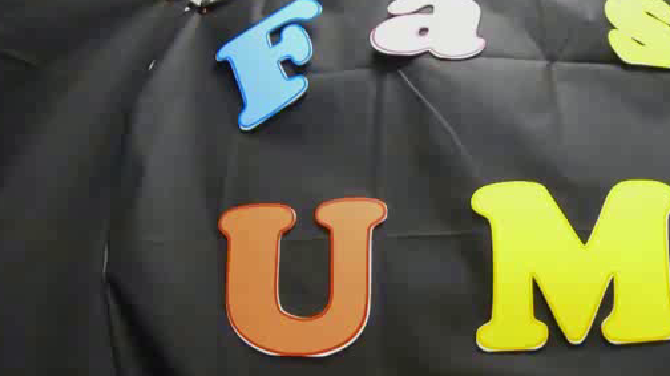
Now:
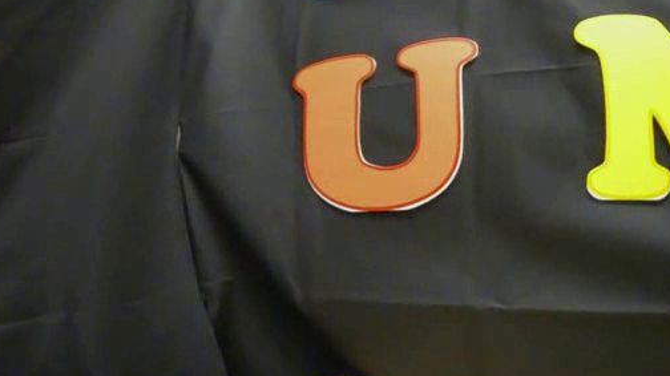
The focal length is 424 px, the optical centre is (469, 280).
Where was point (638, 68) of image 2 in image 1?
[523, 235]
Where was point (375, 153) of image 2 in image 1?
[292, 303]
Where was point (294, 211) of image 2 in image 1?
[216, 347]
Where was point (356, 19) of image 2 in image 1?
[282, 162]
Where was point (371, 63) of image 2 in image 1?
[291, 215]
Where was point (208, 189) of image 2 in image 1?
[135, 313]
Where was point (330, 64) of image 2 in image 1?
[253, 210]
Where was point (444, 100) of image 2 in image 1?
[355, 259]
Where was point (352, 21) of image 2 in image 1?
[278, 164]
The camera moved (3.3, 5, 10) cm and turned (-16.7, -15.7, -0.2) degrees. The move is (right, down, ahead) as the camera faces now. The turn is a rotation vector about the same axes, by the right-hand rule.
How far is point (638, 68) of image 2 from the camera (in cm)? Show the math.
Same point in image 1: (523, 235)
Lens distortion: too large to triangulate
Depth ≈ 45.1 cm
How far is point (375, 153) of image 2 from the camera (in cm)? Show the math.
Same point in image 1: (292, 303)
Lens distortion: too large to triangulate
Depth ≈ 59.3 cm
